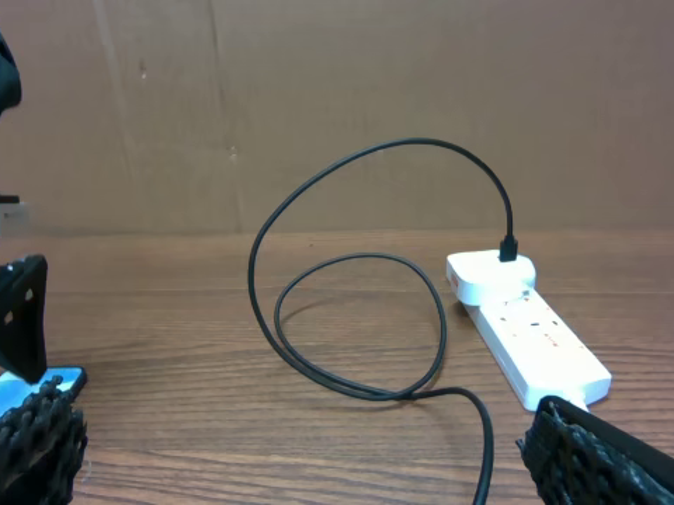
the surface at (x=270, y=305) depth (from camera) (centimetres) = 47.2
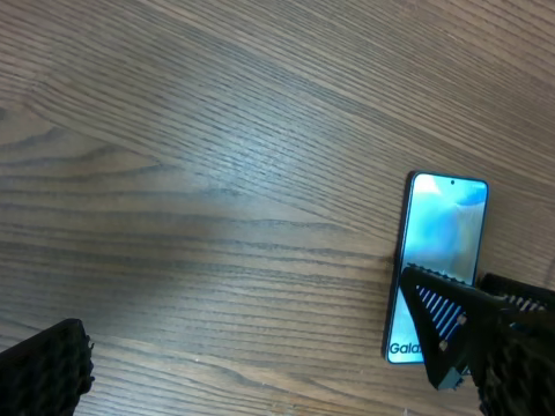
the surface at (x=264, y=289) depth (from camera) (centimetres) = 27.6
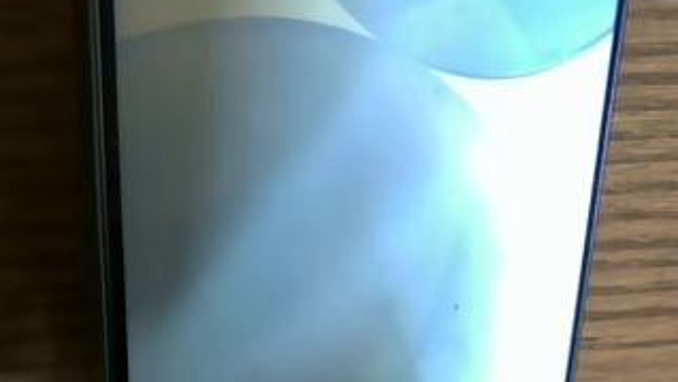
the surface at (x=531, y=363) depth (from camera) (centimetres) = 10.3
